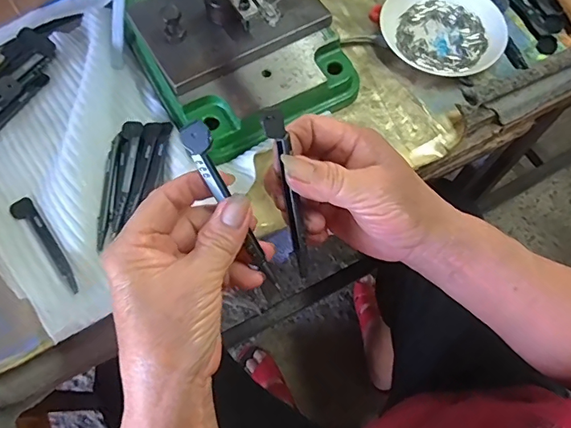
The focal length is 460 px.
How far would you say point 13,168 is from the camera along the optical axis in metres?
0.38

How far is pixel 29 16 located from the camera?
0.42 metres

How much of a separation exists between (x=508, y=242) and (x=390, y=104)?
174mm

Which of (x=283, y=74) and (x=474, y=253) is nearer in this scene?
(x=474, y=253)

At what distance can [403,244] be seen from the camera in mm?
265

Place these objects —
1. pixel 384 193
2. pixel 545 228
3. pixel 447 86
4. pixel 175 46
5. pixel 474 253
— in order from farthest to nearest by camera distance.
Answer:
pixel 545 228 → pixel 447 86 → pixel 175 46 → pixel 474 253 → pixel 384 193

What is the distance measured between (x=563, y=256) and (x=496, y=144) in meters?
0.61

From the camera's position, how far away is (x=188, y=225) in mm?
262

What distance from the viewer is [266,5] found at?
0.38 meters

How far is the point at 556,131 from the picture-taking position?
101.1cm

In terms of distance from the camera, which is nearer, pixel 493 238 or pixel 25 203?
pixel 493 238

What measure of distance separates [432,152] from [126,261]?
0.863 ft

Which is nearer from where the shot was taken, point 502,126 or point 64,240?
point 64,240

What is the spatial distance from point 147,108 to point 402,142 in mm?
227

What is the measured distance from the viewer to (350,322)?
0.87 m

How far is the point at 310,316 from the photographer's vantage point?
0.86 meters

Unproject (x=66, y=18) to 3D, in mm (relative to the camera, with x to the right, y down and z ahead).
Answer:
(-206, -186, 430)

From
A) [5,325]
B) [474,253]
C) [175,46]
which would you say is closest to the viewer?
[474,253]

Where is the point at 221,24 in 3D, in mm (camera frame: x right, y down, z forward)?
(-54, -161, 378)

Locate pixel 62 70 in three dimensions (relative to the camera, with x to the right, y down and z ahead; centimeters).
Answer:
(-20.4, -13.3, 42.0)

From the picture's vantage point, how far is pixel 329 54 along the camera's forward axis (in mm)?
396

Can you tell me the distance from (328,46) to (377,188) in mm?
199

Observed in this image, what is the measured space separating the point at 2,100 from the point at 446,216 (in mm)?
375
